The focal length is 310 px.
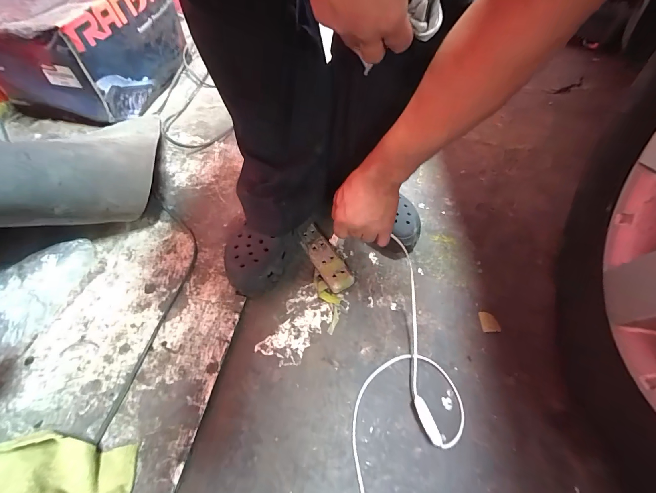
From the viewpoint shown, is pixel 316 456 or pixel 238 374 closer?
pixel 316 456

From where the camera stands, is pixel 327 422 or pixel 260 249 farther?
pixel 260 249

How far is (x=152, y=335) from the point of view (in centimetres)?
47.4

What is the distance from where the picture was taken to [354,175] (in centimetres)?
41.7

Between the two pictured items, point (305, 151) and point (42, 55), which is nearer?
point (305, 151)

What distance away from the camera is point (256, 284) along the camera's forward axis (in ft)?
1.61

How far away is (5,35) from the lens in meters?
0.62

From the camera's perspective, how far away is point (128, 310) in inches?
19.57

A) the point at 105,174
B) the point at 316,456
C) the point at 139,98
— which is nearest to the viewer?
the point at 316,456

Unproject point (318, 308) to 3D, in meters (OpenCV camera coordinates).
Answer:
(-0.015, 0.105, 0.516)

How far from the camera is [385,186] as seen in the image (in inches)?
16.03

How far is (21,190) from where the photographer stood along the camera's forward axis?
17.21 inches

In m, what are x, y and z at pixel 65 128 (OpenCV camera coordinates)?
(-0.658, -0.296, 0.766)

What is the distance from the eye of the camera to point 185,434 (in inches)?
15.87

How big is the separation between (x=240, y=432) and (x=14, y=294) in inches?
16.78

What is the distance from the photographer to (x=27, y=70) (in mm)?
687

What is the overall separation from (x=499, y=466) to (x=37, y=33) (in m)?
1.10

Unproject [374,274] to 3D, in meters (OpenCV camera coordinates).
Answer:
(0.084, 0.050, 0.557)

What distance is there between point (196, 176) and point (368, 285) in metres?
0.44

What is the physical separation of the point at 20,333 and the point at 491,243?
0.80 m

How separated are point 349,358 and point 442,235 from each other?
305mm

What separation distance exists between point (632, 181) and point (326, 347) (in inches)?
18.99

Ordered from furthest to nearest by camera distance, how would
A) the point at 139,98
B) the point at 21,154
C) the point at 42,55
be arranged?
the point at 139,98, the point at 42,55, the point at 21,154
